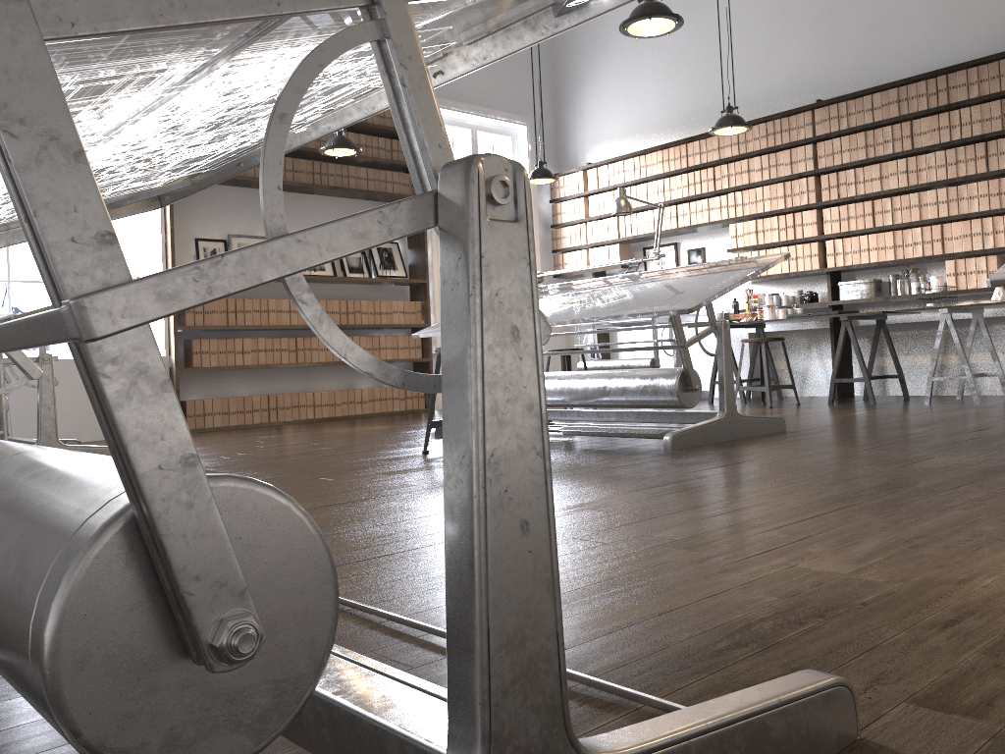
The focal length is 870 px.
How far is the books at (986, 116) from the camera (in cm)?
625.7
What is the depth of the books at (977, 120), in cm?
630.3
